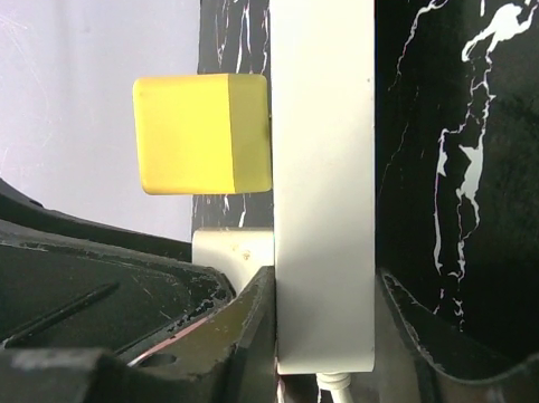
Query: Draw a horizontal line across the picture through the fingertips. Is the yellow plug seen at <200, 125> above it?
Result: yes
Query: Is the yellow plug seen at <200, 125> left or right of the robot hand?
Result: left
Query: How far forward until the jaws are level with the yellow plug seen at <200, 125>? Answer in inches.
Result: around 1.5 inches
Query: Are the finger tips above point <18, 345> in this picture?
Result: yes
